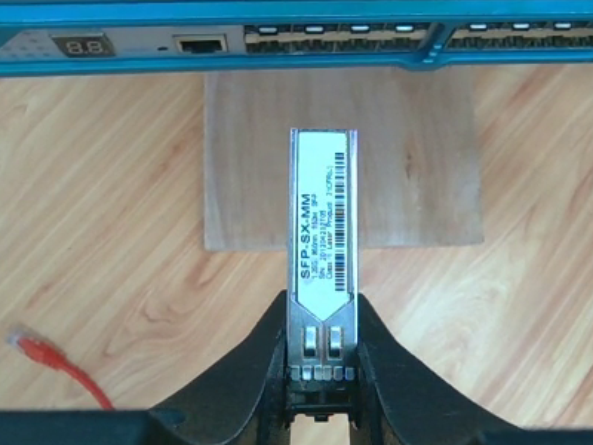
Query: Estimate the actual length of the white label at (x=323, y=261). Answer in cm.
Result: about 3.5 centimetres
